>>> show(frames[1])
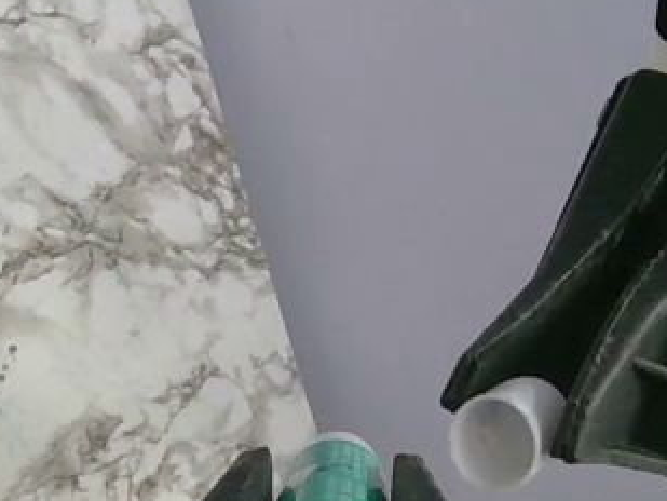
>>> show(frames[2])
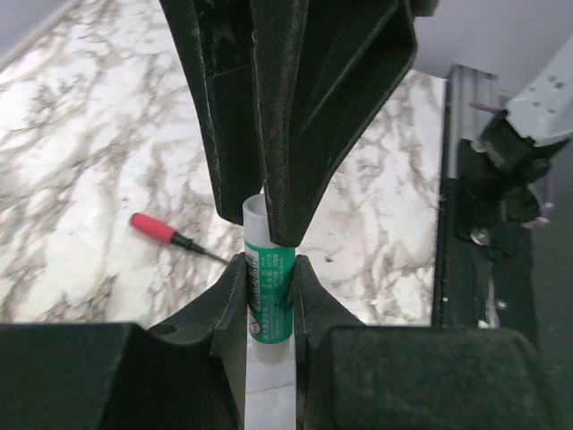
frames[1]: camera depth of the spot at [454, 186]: 80 centimeters
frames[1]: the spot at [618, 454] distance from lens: 20 centimeters
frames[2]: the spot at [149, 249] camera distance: 43 centimeters
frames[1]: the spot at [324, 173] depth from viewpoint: 84 centimeters
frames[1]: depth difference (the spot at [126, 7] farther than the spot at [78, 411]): 19 centimeters
